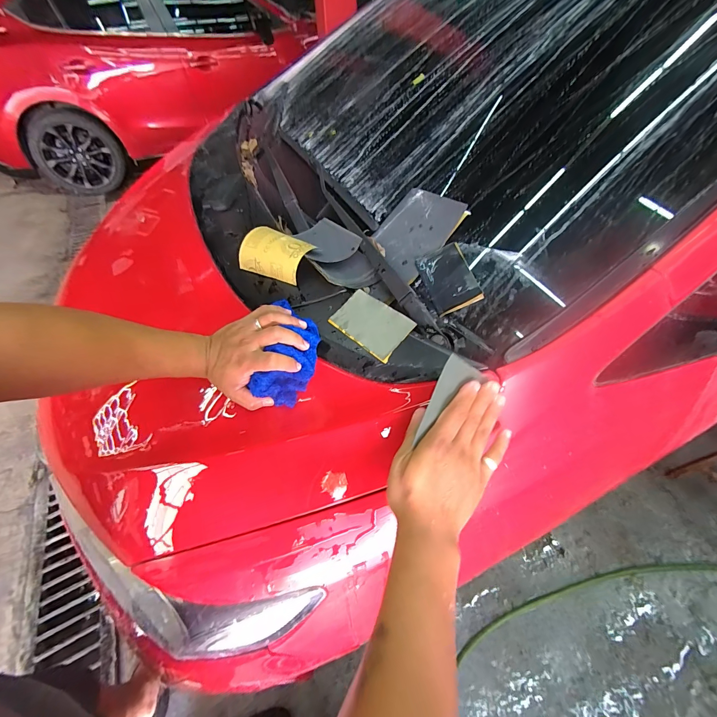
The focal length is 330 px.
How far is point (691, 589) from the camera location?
1.102 m

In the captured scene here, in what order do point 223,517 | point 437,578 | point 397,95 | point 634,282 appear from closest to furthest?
point 437,578, point 634,282, point 223,517, point 397,95

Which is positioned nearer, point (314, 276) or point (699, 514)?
point (314, 276)

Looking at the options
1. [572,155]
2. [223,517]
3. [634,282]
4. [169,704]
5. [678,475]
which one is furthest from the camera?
[678,475]

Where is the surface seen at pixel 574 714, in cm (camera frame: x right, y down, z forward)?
(60.4, 99.5, 91.6)

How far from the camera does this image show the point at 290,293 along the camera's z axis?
544 millimetres

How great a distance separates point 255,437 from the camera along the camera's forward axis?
44.9cm

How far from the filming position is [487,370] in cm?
39.8

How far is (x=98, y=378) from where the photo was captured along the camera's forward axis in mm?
343

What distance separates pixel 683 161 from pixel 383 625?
2.152 ft

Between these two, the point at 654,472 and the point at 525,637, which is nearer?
the point at 525,637

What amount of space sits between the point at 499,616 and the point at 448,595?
1.022m

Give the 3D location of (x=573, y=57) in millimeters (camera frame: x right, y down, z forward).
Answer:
(378, -529, 576)

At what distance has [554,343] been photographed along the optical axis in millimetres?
387

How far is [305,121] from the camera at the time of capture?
945mm

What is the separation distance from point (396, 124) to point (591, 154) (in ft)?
1.348

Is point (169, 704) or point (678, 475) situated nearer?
point (169, 704)

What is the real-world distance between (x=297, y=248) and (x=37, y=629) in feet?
5.107

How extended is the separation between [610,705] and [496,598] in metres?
0.358

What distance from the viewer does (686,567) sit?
3.687ft

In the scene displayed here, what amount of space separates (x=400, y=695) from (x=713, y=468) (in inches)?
63.51

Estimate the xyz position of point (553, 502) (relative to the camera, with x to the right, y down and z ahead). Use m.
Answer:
(0.300, 0.222, 0.504)

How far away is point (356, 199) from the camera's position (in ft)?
2.251
